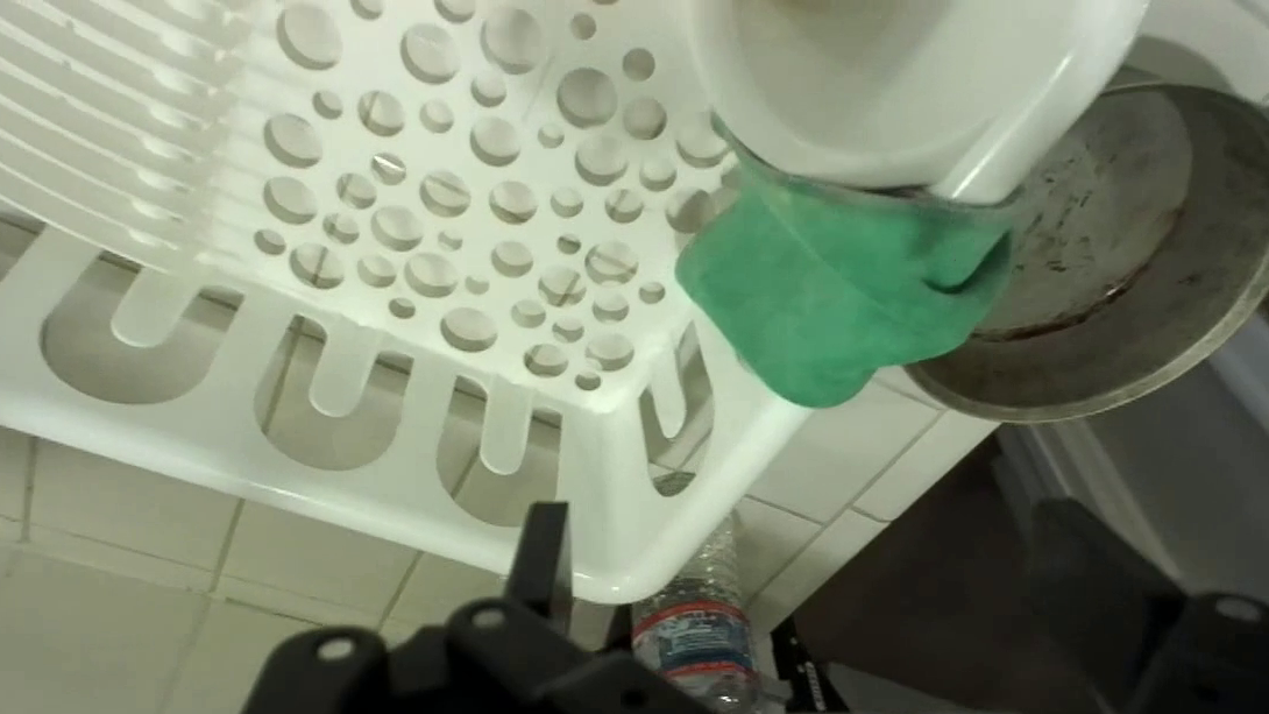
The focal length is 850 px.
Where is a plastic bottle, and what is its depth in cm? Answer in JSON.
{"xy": [696, 642], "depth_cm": 41.8}
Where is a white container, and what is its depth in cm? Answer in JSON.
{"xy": [894, 93], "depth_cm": 27.8}
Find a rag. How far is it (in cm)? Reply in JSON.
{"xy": [826, 291], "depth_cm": 28.1}
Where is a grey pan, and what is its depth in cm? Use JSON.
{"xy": [1115, 255], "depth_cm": 40.2}
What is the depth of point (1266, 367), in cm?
123.4
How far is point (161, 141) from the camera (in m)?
0.353
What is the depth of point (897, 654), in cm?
207.9
